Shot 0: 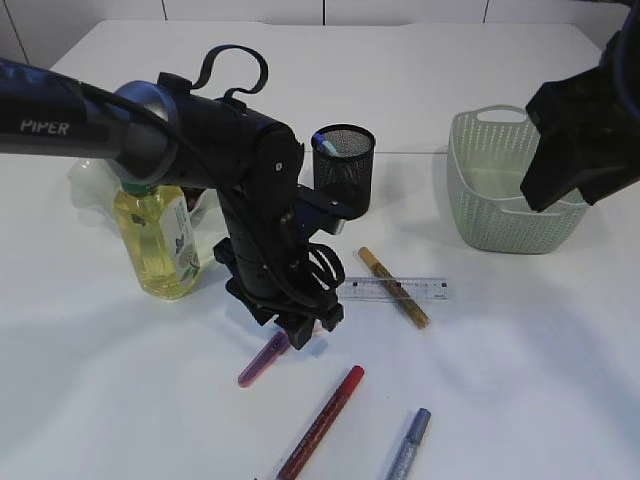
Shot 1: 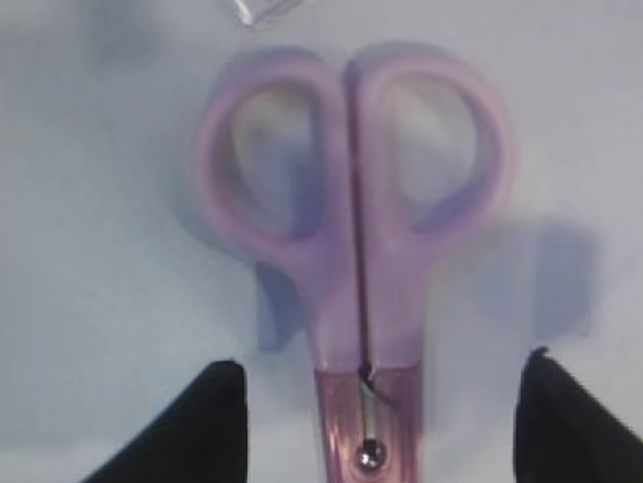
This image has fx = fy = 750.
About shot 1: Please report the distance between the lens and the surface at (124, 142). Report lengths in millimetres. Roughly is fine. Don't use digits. one hundred twenty-five millimetres
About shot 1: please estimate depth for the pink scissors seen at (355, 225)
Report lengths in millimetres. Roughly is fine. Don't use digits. one hundred twenty-seven millimetres
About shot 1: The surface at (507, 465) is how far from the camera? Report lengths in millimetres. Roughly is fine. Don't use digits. one hundred forty-two millimetres
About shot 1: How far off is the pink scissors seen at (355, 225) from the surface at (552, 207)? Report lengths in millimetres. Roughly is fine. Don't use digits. thirty-four millimetres
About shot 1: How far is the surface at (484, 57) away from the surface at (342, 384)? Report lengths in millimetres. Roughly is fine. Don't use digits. sixty-two millimetres
